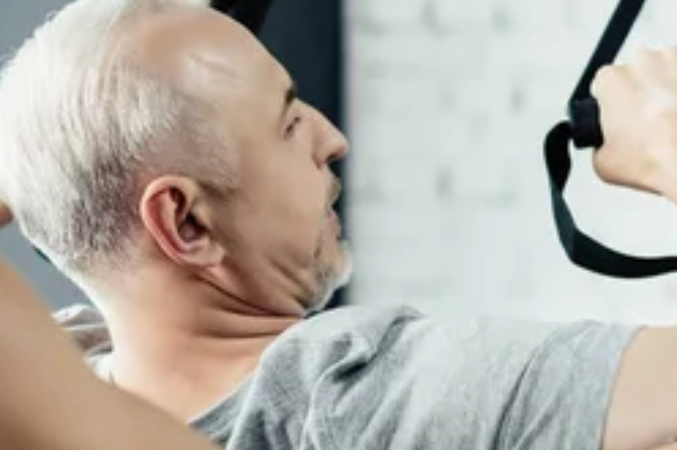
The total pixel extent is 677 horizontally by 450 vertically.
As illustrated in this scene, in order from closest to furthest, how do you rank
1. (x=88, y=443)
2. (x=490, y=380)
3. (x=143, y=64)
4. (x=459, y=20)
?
(x=88, y=443), (x=490, y=380), (x=143, y=64), (x=459, y=20)

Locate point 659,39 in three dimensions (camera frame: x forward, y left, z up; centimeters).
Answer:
(292, -45, 26)

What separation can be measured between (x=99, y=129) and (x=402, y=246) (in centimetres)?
155

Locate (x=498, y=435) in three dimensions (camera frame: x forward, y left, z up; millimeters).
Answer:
(1276, -98, -130)

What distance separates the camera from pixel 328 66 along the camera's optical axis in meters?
3.05

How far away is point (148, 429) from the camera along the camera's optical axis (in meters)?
0.89

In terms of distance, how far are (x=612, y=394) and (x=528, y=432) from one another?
0.19 feet

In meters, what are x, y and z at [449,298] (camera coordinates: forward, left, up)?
(3.04, -0.16, -0.11)

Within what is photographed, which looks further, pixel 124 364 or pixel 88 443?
pixel 124 364

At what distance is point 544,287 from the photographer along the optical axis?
2998mm

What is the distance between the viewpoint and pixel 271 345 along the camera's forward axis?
4.77 ft

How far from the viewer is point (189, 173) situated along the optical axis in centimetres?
153

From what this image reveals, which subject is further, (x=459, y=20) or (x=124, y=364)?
(x=459, y=20)

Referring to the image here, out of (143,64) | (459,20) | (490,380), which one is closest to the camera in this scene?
(490,380)

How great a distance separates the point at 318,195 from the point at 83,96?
0.66 ft

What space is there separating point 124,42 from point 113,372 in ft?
0.85

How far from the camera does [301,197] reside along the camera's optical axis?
158 cm

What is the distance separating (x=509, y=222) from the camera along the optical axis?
9.87 feet

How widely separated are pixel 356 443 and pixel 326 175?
1.16 feet

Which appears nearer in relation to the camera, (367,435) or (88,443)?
(88,443)

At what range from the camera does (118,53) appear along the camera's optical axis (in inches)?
60.3

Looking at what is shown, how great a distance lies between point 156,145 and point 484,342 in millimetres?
345

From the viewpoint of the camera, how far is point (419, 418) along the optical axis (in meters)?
1.29
